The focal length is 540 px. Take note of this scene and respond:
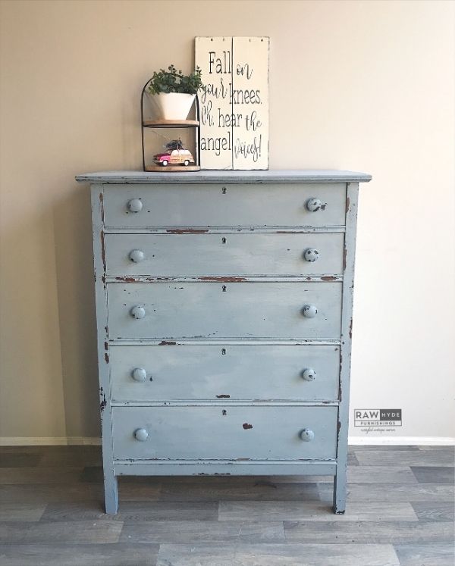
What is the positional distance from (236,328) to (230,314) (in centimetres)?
6

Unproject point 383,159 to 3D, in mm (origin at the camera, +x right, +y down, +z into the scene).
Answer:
(704, -558, 2422)

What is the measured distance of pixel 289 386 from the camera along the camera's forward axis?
6.81 feet

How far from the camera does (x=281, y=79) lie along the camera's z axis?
92.9 inches

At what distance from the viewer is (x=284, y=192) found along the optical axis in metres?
1.94

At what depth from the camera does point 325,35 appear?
7.61 feet

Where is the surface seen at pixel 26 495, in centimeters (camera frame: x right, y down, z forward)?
(-86, 91, 229)

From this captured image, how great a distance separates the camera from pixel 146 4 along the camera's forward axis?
7.56 feet

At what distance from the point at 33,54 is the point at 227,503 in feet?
6.88

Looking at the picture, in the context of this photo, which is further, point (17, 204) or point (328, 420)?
point (17, 204)

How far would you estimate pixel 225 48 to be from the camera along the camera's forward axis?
232 cm

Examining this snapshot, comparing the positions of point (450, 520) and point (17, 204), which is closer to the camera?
point (450, 520)

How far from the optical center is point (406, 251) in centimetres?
251

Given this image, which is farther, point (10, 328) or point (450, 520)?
point (10, 328)

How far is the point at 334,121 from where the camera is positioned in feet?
7.85

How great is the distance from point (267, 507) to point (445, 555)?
0.68 meters

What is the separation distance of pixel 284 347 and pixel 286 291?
22 centimetres

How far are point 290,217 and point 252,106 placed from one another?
2.27ft

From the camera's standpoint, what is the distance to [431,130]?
240cm

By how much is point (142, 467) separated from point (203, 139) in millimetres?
1413

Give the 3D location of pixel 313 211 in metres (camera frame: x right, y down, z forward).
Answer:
(0.31, -0.26, 1.94)
